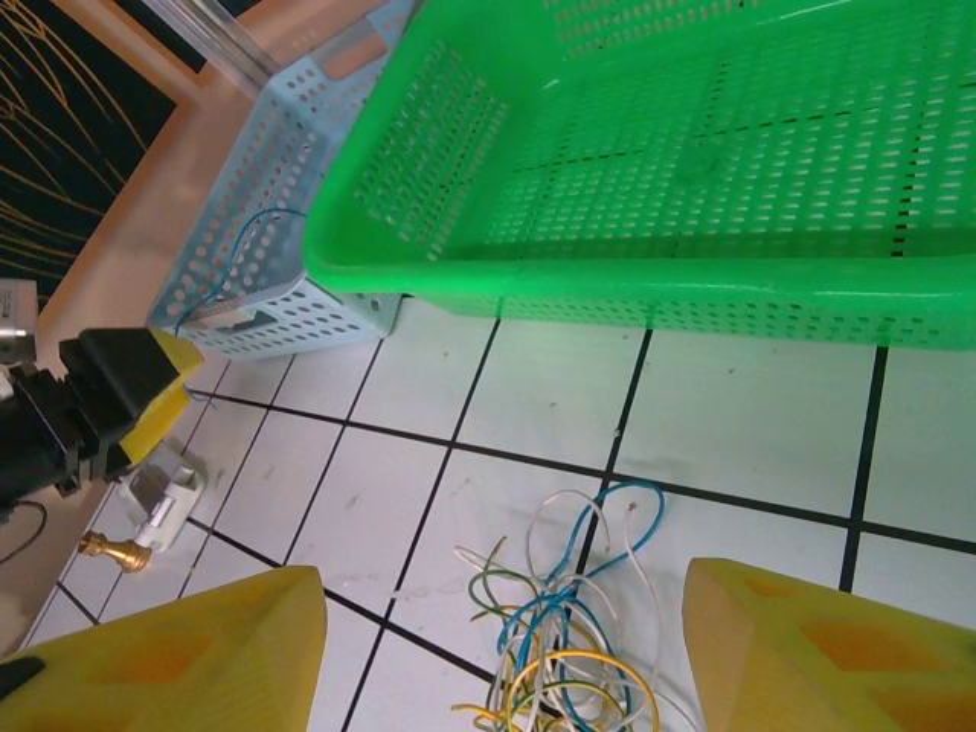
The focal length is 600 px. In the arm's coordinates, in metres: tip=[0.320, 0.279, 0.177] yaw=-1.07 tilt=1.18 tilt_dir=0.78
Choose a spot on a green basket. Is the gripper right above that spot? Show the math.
Green basket: at (726, 166)
Spot straight below the gripper: (771, 708)
Error right in the image ≈ 0.049 m (measured parallel to the ground, though from here the point appears left of the landing spot)
Error up in the image ≈ 0.241 m
Image right, in the arm's axes = (cos(yaw), sin(yaw)) = (cos(-1.07), sin(-1.07)) = (0.480, -0.877)
Image up, in the arm's axes = (-sin(yaw), cos(yaw)) = (0.877, 0.480)
Move = error right * image right + error up * image up = 0.049 * (0.480, -0.877) + 0.241 * (0.877, 0.480) = (0.235, 0.073) m
Goal = tip + move = (0.320, 0.279) + (0.235, 0.073) = (0.555, 0.352) m
Length of the move = sqrt(0.235^2 + 0.073^2) = 0.246 m
Lined up (within 0.02 m)? 0.246 >= 0.02, so no
